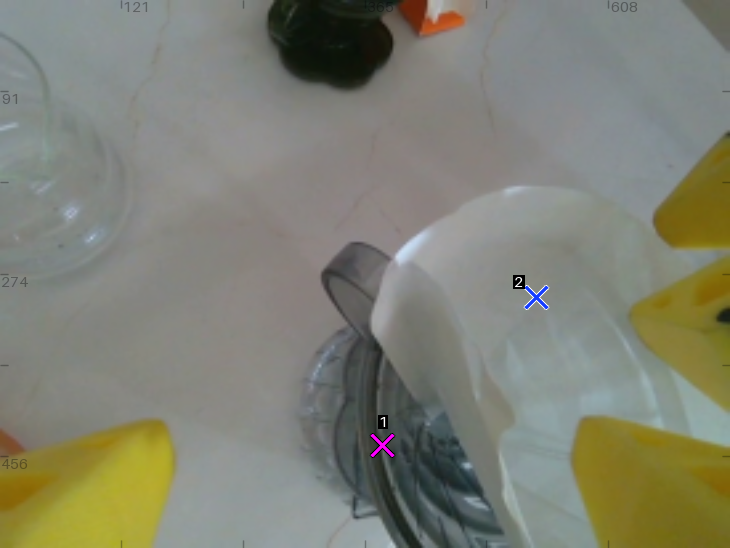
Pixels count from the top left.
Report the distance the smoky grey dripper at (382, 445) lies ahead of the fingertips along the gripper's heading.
10 millimeters.
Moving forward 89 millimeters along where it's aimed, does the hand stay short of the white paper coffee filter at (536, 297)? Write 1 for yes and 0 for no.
0
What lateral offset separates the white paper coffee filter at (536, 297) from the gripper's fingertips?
52 millimeters to the right.
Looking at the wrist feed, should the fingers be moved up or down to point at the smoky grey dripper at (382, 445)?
Down.
